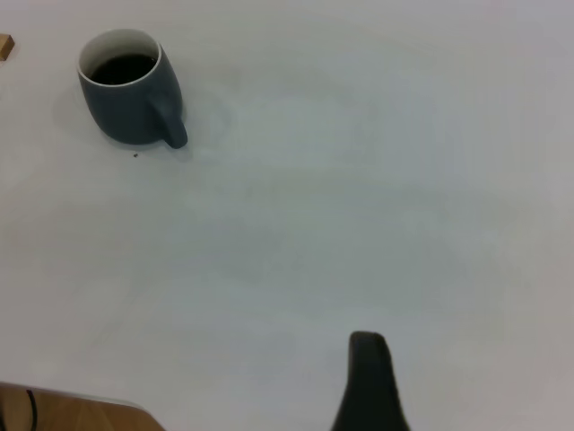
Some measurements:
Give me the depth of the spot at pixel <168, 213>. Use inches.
21.3 in
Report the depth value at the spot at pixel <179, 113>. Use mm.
576 mm
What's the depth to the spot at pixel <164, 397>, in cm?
45.5 cm
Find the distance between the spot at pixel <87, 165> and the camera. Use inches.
22.4 in
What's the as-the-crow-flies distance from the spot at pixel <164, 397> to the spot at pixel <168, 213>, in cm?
17.8 cm
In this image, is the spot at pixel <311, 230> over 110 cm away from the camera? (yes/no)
no
